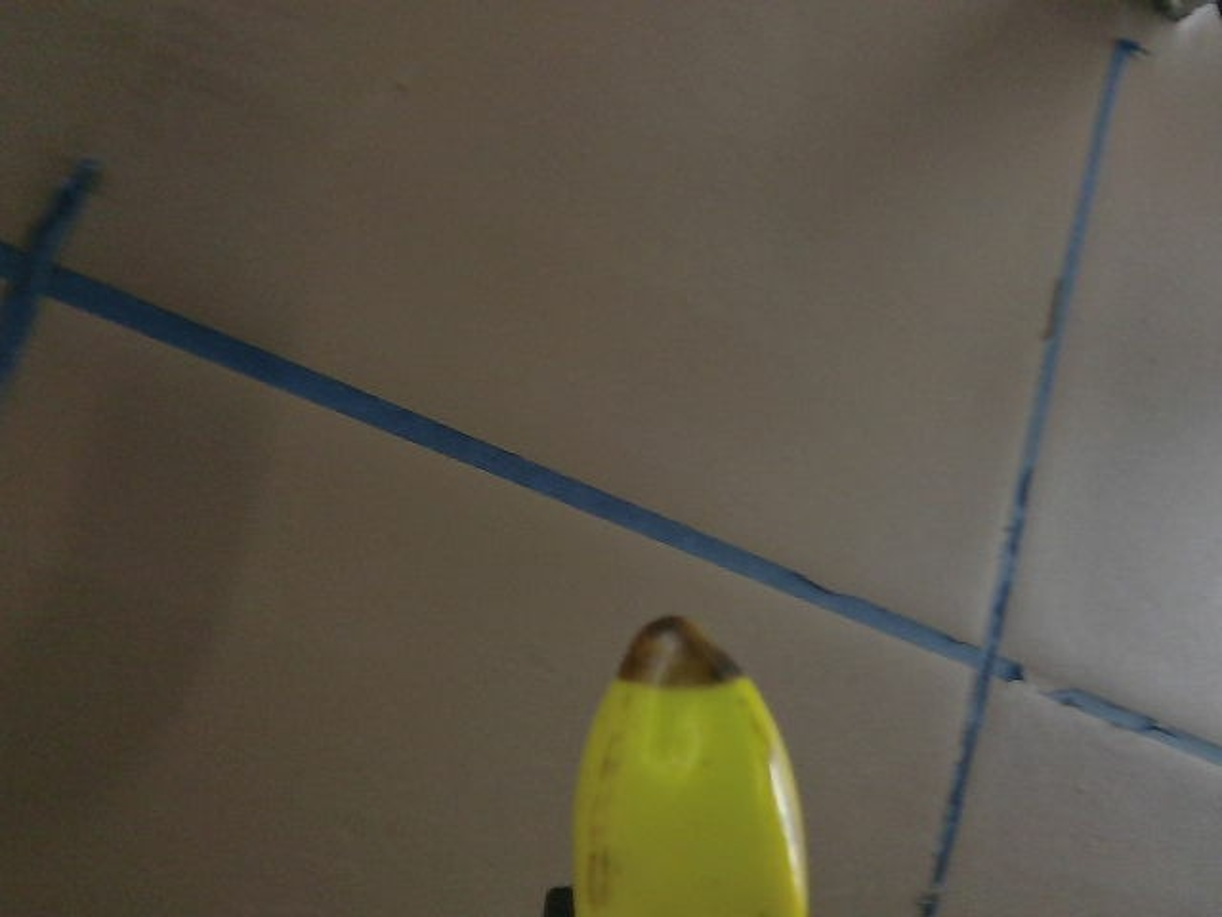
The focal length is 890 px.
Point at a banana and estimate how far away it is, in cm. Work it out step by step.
Location: (684, 812)
Endpoints: (581, 767), (789, 767)
Size in the image = 789 - 581 = 208 px
True size ≈ 3.2 cm
Distance = focal length · true size / size in the image = 890 · 3.2 / 208 = 13.7 cm
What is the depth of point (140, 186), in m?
0.276
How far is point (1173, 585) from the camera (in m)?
0.475
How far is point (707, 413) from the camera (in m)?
0.358
